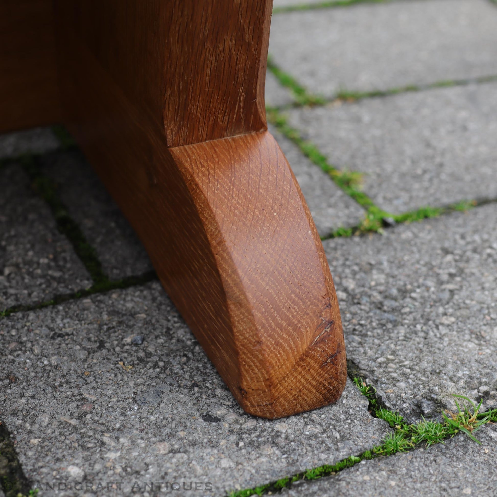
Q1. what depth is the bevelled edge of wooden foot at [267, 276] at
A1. Looks like 45.8 centimetres.

